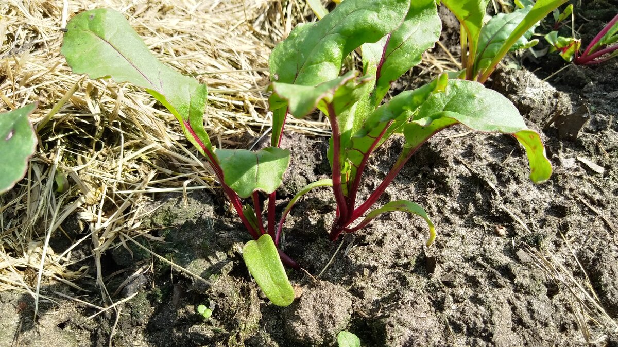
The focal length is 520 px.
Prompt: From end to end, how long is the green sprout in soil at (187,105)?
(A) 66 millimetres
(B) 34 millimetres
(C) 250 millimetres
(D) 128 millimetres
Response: (D) 128 millimetres

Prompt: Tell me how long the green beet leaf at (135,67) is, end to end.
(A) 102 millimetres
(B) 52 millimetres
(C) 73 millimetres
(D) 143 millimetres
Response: (C) 73 millimetres

